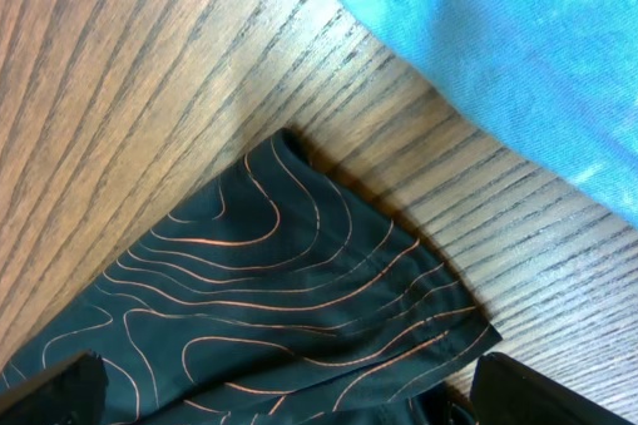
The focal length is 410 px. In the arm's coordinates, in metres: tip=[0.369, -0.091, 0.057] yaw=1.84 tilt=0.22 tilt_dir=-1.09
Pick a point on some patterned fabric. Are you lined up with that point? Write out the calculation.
Patterned fabric: at (276, 317)
Spot straight below the gripper: (322, 253)
Offset right in the picture ≈ -0.019 m
Offset up in the picture ≈ -0.037 m
Picture right, in the arm's axes = (cos(yaw), sin(yaw)) = (cos(1.84), sin(1.84)) = (-0.266, 0.964)
Picture up, in the arm's axes = (-sin(yaw), cos(yaw)) = (-0.964, -0.266)
Move = offset right × picture right + offset up × picture up = -0.019 × (-0.266, 0.964) + (-0.037) × (-0.964, -0.266) = (0.041, -0.008) m
Goal = tip + move = (0.369, -0.091) + (0.041, -0.008) = (0.410, -0.099) m
Distance to move = √(0.041² + (-0.008)²) = 0.042 m
Lined up (within 0.02 m)? 0.042 ≥ 0.02, so no
